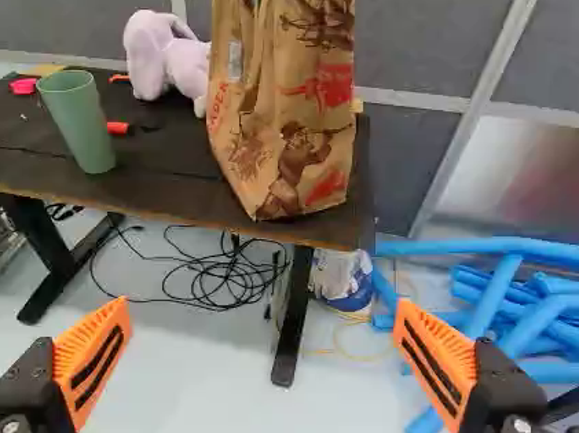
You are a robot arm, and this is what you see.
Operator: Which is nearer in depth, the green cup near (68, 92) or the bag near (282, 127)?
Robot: The bag.
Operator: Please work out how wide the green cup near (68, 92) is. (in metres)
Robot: 0.077 metres.
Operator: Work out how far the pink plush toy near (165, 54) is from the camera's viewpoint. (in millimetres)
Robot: 793 millimetres.
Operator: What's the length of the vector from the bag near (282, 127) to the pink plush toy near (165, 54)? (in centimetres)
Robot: 54.1 centimetres.
